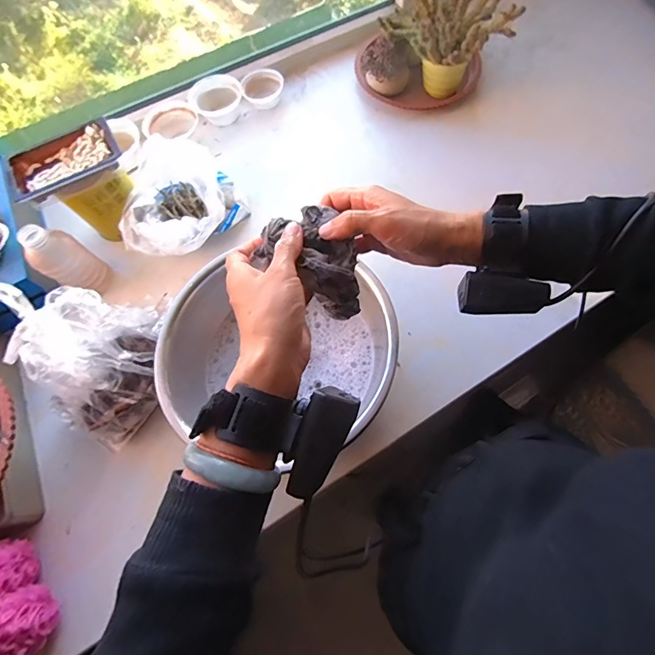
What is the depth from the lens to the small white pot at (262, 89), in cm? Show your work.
Opposite edges: (241, 86), (283, 86)
Actual size across the view ≈ 8.7 cm
Size in the image = 283 - 241 = 42 px
Focal length ≈ 410 px
Distance = focal length * actual size / size in the image = 410 * 8.7 / 42 = 84.9 cm
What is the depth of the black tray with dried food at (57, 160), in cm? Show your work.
Opposite edges: (14, 183), (114, 138)
Actual size across the view ≈ 15.6 cm
Size in the image = sqrt((114 - 14)^2 + (183 - 138)^2) = 110 px
Distance = focal length * actual size / size in the image = 410 * 15.6 / 110 = 58.1 cm
